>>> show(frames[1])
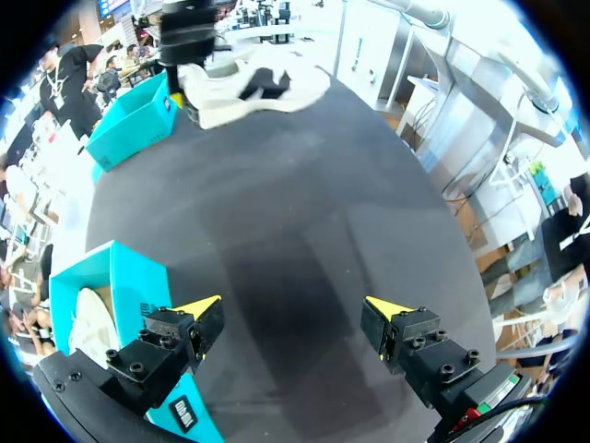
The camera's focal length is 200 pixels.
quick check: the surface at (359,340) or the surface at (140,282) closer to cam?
the surface at (140,282)

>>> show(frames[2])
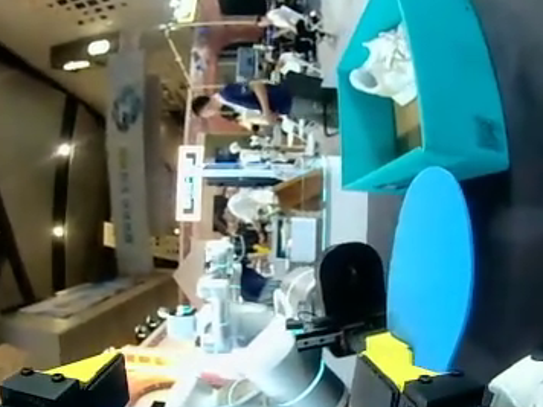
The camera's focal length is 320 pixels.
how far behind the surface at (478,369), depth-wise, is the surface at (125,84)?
around 5.629 m

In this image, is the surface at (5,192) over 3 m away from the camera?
yes

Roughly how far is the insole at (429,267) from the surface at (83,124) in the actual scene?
around 7.909 m

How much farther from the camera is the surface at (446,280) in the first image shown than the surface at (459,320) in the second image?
0.150 m

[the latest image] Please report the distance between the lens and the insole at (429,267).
around 0.185 m

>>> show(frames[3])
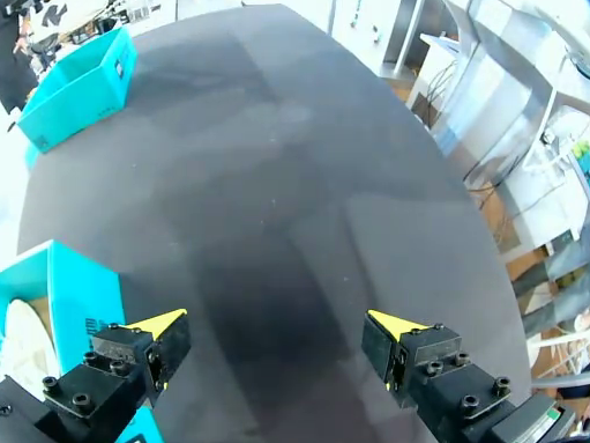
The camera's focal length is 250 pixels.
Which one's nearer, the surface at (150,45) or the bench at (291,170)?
the bench at (291,170)

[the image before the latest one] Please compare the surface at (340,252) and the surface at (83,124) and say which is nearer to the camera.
the surface at (340,252)

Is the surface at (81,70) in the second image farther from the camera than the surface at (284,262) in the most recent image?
yes

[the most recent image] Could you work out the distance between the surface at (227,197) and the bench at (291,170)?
around 0.109 m

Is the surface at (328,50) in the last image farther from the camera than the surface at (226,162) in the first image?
yes

